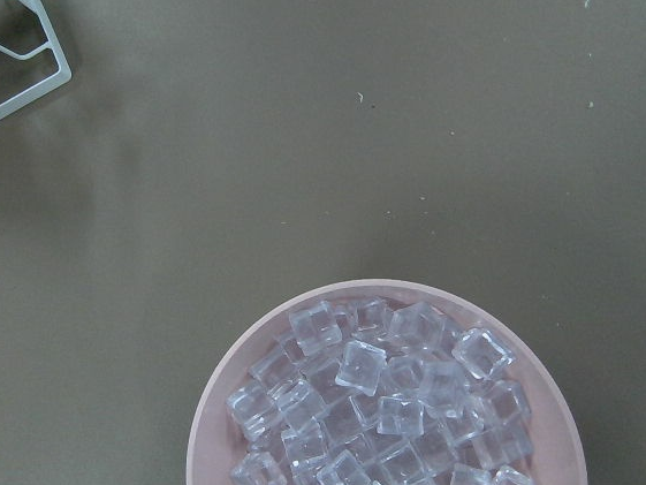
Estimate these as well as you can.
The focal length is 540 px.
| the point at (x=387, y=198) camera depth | 0.37 m |
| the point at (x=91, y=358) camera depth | 0.39 m |
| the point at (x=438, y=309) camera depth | 0.29 m |
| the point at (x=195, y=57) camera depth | 0.40 m |
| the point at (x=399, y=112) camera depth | 0.38 m |
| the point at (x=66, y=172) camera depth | 0.41 m |
